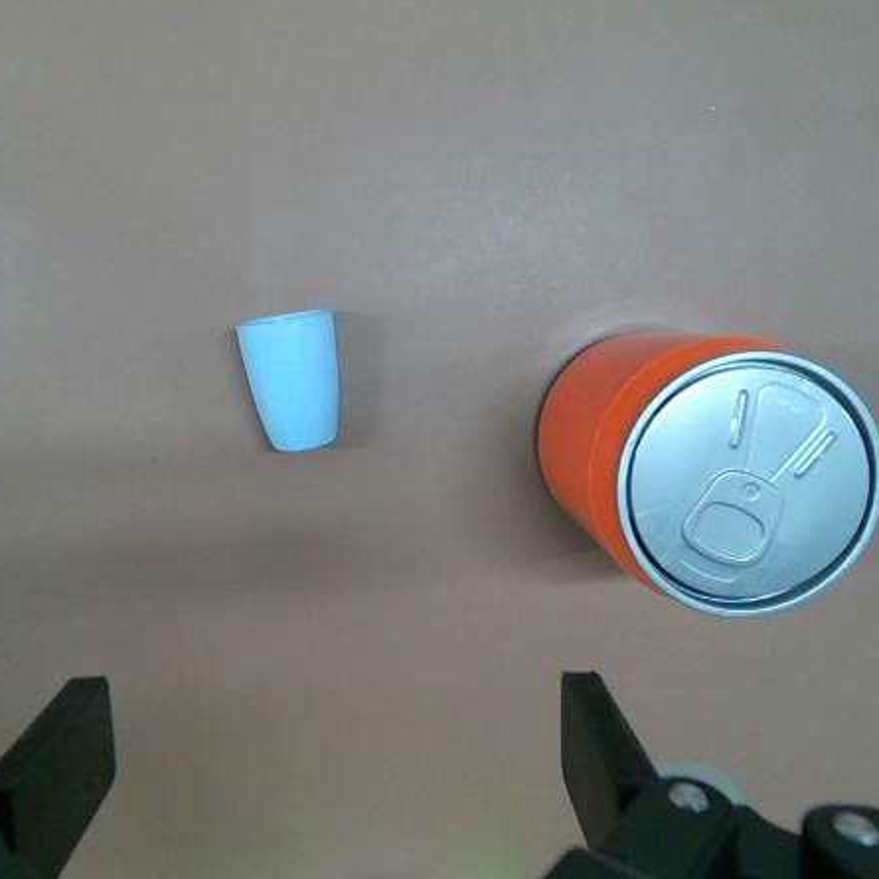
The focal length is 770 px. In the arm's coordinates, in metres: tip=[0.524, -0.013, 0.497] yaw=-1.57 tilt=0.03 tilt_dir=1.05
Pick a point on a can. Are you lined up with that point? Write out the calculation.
Can: pixel (719, 459)
Going straight down, the gripper lands at: (386, 418)
Error right in the image ≈ 0.207 m
Error up in the image ≈ -0.003 m
Image right, in the arm's axes = (cos(yaw), sin(yaw)) = (cos(-1.57), sin(-1.57)) = (0.001, -1.000)
Image up, in the arm's axes = (-sin(yaw), cos(yaw)) = (1.000, 0.001)
Move = error right × image right + error up × image up = 0.207 × (0.001, -1.000) + (-0.003) × (1.000, 0.001) = (-0.003, -0.207) m
Target = tip + move = (0.524, -0.013) + (-0.003, -0.207) = (0.521, -0.220) m
Distance to move = √((-0.003)² + (-0.207)²) = 0.207 m
Lined up (within 0.02 m)? 0.207 ≥ 0.02, so no
